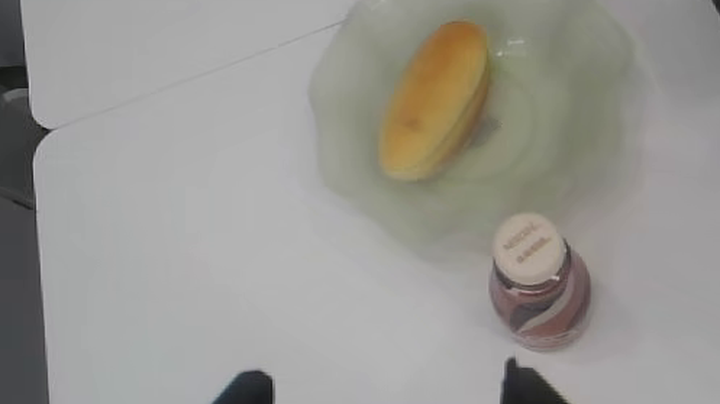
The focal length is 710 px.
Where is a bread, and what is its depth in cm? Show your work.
Pixel: (436, 103)
Opposite edges: (401, 178), (474, 25)
Size in the image = √((474 − 401)² + (178 − 25)²) = 170 px
True size ≈ 11.6 cm
Depth = focal length × true size / size in the image = 710 × 11.6 / 170 = 48.4 cm
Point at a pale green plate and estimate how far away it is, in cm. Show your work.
Pixel: (562, 52)
Opposite edges: (316, 120), (628, 67)
Size in the image = √((628 − 316)² + (120 − 67)²) = 316 px
True size ≈ 21.0 cm
Depth = focal length × true size / size in the image = 710 × 21.0 / 316 = 47.2 cm
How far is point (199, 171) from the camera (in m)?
0.585
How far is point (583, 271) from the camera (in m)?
0.389
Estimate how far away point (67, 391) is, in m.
0.562
